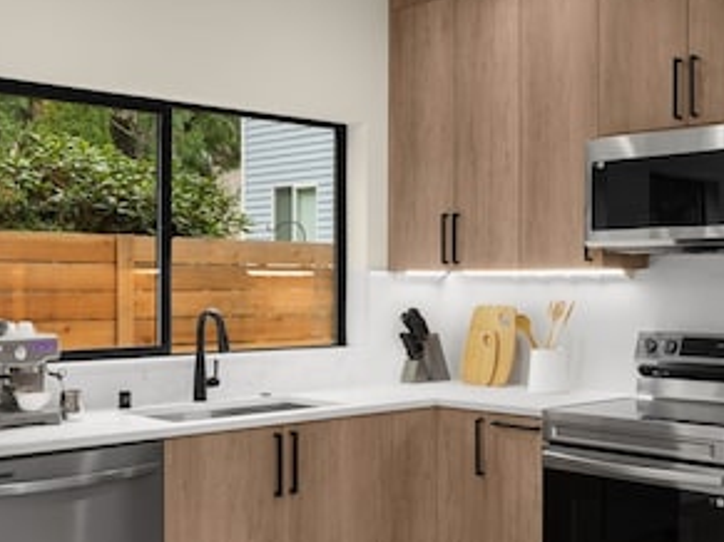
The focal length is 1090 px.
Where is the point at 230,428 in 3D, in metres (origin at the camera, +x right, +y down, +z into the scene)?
(-0.42, 0.51, 3.58)

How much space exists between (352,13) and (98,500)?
234 cm

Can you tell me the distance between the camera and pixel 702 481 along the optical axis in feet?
10.4

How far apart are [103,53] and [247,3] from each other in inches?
25.9

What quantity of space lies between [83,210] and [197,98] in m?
0.60

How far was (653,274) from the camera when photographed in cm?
405

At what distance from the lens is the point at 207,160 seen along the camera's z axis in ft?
14.3

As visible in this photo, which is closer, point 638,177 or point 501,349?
point 638,177

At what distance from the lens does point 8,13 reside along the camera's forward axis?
12.2ft

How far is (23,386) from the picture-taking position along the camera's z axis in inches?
135

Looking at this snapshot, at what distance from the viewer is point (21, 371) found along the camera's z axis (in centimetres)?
345

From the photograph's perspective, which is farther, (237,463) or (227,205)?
(227,205)

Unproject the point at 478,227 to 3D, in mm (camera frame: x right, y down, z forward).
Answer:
(478, -177, 4393)

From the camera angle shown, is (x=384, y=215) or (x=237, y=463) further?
(x=384, y=215)

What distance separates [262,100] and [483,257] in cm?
108

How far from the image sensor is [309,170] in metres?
4.72

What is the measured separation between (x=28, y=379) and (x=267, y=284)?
1307 mm

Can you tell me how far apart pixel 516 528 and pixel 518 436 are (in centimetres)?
33

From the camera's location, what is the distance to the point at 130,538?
3.36m

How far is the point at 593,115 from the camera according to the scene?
156 inches

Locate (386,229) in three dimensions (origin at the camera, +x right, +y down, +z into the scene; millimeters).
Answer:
(114, -180, 4798)

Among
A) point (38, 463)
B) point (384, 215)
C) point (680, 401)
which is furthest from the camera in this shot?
point (384, 215)

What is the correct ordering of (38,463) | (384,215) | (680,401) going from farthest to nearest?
(384,215) → (680,401) → (38,463)
